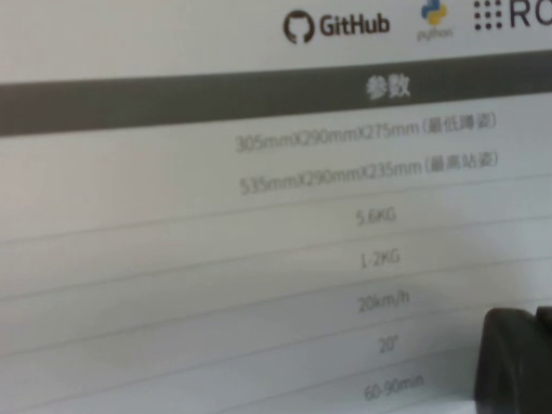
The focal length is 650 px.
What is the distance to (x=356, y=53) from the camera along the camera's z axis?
117mm

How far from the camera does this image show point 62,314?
0.101m

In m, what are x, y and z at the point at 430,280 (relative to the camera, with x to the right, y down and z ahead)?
(0.030, 0.014, 0.129)

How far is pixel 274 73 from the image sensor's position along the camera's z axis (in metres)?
0.112

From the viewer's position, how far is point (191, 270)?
0.108m

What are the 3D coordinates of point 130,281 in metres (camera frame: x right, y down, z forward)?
(-0.023, 0.012, 0.104)

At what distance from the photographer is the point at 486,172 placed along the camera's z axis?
0.135 metres

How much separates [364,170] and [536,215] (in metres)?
0.040

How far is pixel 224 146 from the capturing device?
0.112m

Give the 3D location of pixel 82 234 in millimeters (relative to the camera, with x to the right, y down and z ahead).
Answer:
(-30, 4, 101)

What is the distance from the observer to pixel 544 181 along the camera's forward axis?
5.47 inches

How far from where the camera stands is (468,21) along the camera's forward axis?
0.124 m

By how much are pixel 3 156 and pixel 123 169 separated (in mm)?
18

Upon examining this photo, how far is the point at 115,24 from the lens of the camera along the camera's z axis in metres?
0.103

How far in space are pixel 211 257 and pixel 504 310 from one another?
0.051 m

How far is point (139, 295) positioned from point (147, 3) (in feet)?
0.153

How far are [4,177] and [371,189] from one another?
65mm
